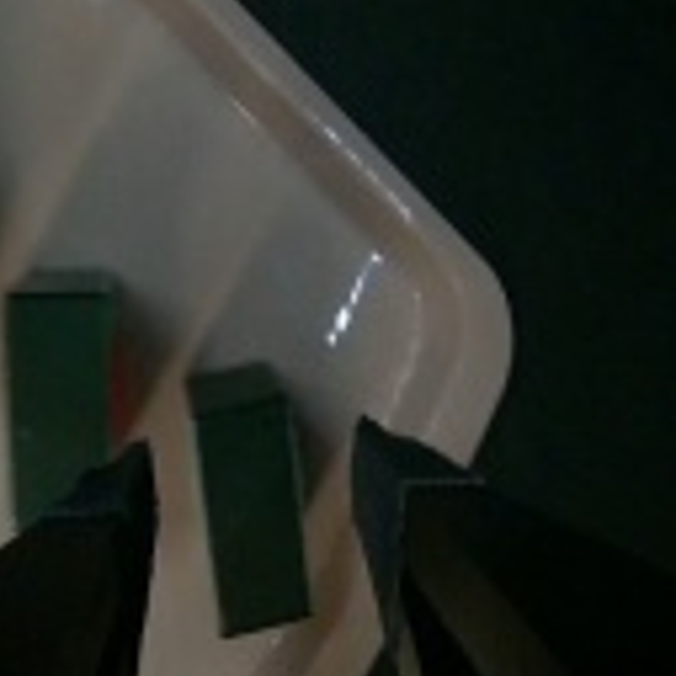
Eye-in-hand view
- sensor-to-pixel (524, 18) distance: 22.9 cm.
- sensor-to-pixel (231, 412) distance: 18.6 cm.
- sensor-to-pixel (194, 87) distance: 21.4 cm.
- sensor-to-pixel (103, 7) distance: 20.8 cm.
